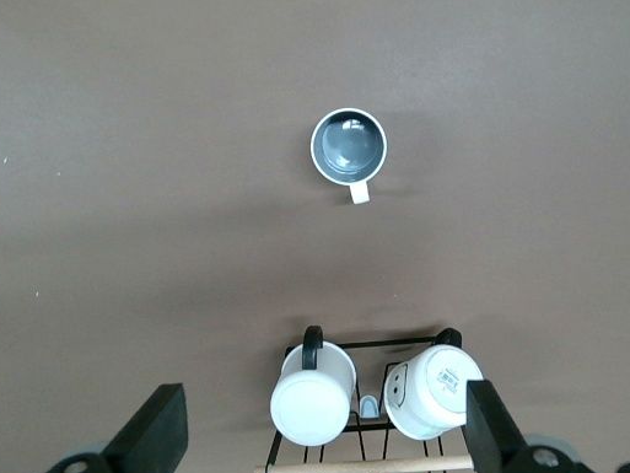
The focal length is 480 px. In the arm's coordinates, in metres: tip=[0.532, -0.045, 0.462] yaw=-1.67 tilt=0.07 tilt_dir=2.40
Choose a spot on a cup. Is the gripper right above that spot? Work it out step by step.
Cup: pixel (348, 140)
Spot straight below the gripper: (360, 202)
Error right in the picture ≈ -0.013 m
Error up in the picture ≈ 0.080 m
Picture right, in the arm's axes = (cos(yaw), sin(yaw)) = (cos(-1.67), sin(-1.67)) = (-0.099, -0.995)
Picture up, in the arm's axes = (-sin(yaw), cos(yaw)) = (0.995, -0.099)
Move = error right · picture right + error up · picture up = -0.013 · (-0.099, -0.995) + 0.080 · (0.995, -0.099) = (0.081, 0.005) m
New position = tip + move = (0.532, -0.045) + (0.081, 0.005) = (0.613, -0.040) m
Length of the move = √(0.081² + 0.005²) = 0.081 m
Lined up (within 0.02 m)? 0.081 ≥ 0.02, so no
